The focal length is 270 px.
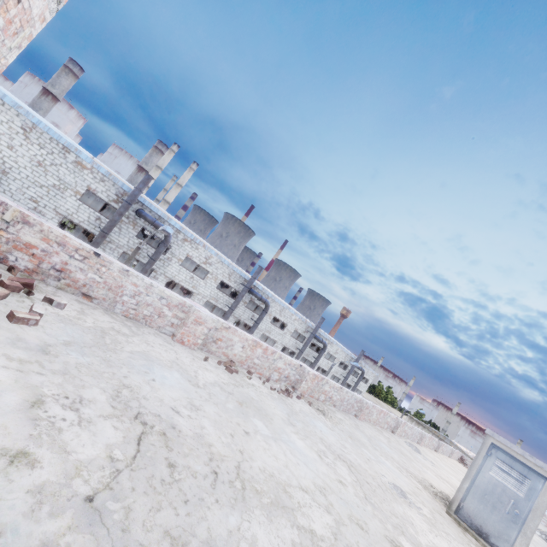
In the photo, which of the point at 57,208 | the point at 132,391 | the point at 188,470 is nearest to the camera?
the point at 188,470

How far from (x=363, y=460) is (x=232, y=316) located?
24731mm

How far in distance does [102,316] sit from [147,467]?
296 centimetres

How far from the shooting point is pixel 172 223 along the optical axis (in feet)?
77.5

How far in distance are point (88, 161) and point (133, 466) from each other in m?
22.8

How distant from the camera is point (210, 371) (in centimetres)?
539

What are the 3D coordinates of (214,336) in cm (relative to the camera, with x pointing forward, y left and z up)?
(637, 136, -146)

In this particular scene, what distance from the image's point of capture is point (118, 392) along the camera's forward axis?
2.96m

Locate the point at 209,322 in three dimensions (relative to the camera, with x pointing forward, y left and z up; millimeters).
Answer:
(5953, 1386, -1070)

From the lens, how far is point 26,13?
125 inches

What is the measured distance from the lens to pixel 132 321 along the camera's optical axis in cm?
517

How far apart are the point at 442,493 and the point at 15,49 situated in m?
13.1

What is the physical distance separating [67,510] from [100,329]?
2813 millimetres

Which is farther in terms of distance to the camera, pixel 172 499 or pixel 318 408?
pixel 318 408

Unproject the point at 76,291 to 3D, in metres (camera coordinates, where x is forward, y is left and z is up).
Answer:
(4.58, 3.30, -0.31)

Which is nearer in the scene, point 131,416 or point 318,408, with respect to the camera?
point 131,416

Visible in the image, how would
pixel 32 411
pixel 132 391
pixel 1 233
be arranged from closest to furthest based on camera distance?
pixel 32 411
pixel 132 391
pixel 1 233

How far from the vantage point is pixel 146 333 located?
506 centimetres

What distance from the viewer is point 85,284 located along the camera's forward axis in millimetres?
4613

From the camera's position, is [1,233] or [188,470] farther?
[1,233]

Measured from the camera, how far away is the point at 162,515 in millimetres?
1992

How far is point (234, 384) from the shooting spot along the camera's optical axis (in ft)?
18.4

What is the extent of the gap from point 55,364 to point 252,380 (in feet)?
15.0
